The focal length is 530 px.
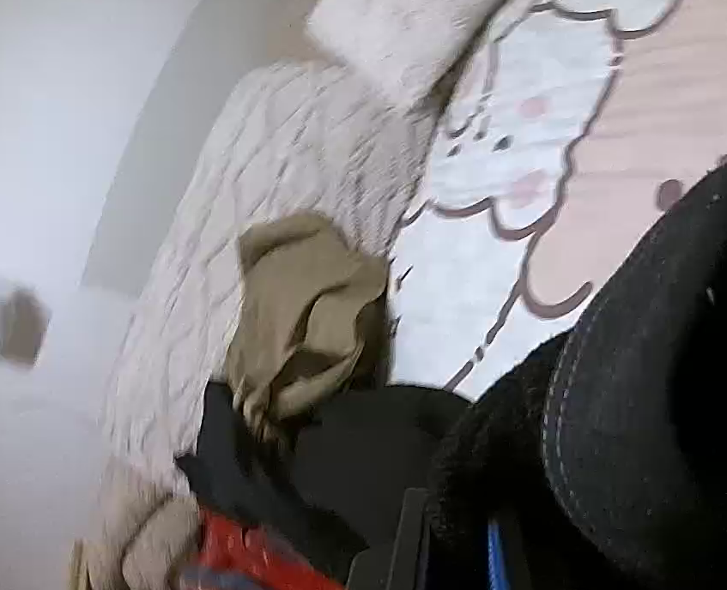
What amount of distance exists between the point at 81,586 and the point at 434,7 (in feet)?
3.730

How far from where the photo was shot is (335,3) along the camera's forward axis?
73.7 centimetres

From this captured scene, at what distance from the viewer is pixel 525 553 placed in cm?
7.8

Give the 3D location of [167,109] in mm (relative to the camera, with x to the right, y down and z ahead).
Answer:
(-426, -401, 1027)

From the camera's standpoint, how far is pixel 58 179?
963 millimetres

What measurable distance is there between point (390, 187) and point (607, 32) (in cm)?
34.1

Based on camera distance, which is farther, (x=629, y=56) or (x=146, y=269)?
(x=146, y=269)

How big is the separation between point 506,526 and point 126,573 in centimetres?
89.9

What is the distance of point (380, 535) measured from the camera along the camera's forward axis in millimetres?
284

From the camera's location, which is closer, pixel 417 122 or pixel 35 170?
pixel 417 122

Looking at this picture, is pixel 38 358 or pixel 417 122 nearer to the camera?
pixel 417 122

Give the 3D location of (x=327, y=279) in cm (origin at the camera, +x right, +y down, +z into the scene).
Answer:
(-4.4, -1.8, 63.8)

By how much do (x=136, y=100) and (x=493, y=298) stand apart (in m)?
0.924

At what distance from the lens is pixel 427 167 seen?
660 millimetres

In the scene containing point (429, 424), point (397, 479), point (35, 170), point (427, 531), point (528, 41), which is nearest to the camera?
point (427, 531)

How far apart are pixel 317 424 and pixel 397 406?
7.4 cm

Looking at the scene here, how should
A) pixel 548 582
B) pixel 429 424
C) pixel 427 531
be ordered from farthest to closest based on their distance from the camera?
pixel 429 424
pixel 427 531
pixel 548 582

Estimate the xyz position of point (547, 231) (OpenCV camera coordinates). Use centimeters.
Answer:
(14.8, -5.4, 41.1)

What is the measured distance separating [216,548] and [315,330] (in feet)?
0.901

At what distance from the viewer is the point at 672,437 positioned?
0.072 meters

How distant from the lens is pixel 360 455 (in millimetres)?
362

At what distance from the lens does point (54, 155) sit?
95.4 cm

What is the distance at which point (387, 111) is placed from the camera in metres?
0.681
